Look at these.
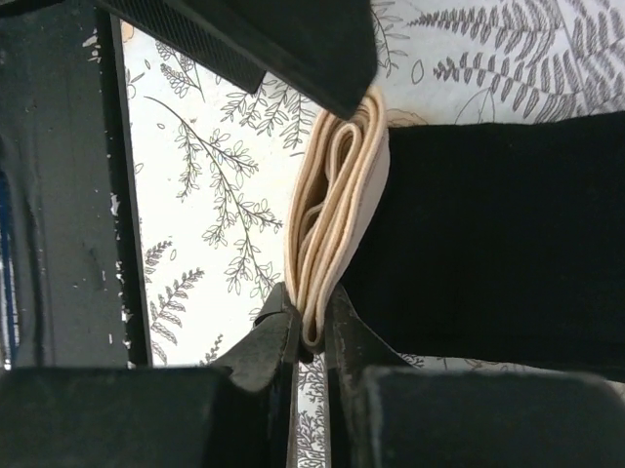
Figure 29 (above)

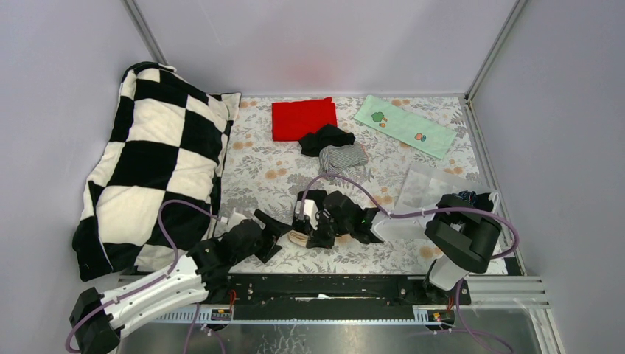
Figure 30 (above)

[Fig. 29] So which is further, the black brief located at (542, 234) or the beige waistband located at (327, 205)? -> The black brief
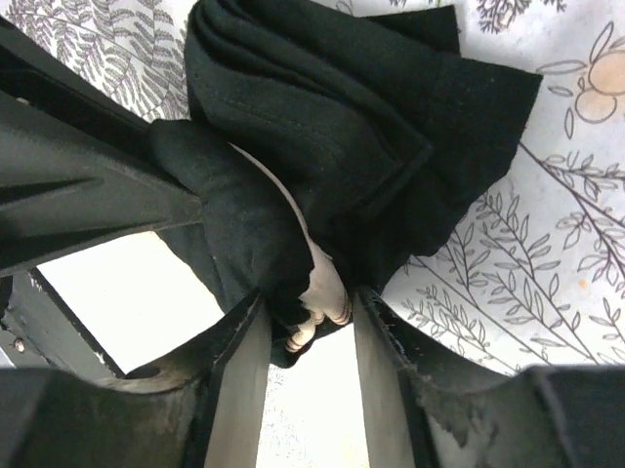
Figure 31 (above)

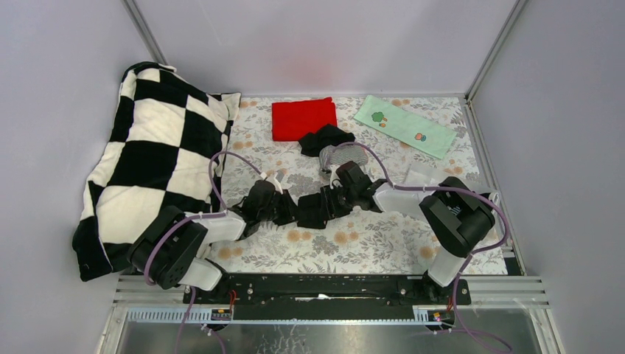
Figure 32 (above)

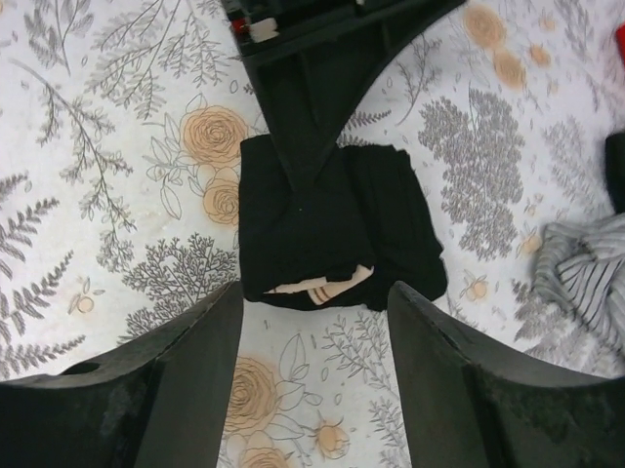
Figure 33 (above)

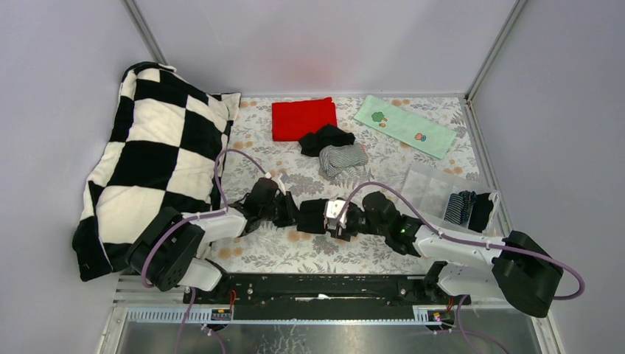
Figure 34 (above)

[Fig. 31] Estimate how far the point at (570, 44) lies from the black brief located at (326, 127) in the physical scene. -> 0.063 m
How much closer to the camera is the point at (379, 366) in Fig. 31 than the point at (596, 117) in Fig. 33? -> 0.252 m
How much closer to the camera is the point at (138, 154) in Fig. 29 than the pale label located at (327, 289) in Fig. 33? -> 0.034 m
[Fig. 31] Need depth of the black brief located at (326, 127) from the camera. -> 0.119 m
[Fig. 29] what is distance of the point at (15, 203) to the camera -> 0.200 m
